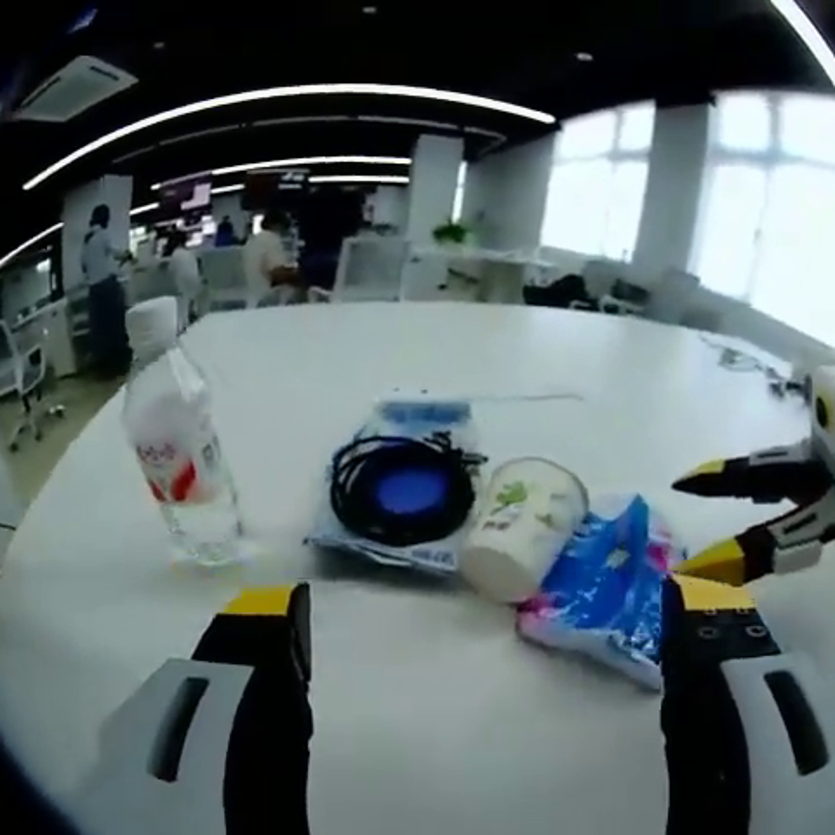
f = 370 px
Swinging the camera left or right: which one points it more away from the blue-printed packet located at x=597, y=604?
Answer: left
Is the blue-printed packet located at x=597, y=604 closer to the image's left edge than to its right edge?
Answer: no
